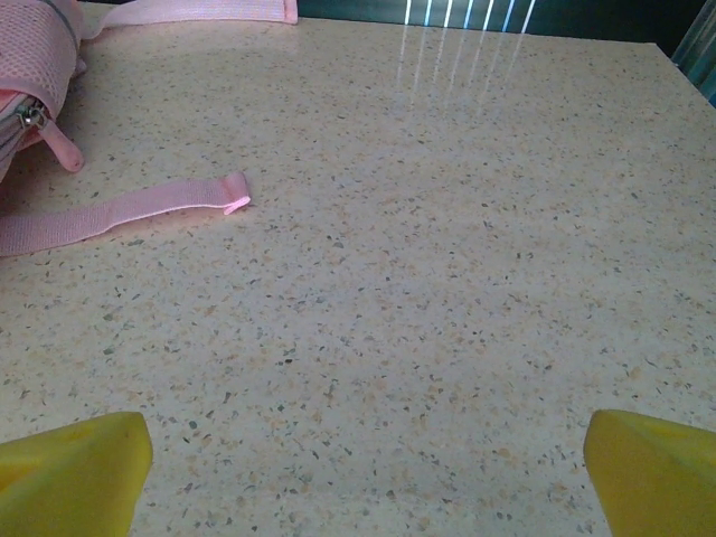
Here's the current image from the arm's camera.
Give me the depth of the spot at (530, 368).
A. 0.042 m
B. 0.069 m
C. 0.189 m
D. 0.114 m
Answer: C
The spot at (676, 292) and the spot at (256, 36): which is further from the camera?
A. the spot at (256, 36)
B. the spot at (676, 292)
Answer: A
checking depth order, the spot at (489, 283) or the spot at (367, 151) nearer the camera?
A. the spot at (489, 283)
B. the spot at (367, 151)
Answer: A
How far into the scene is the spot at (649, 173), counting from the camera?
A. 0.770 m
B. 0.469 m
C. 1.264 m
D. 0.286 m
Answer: D
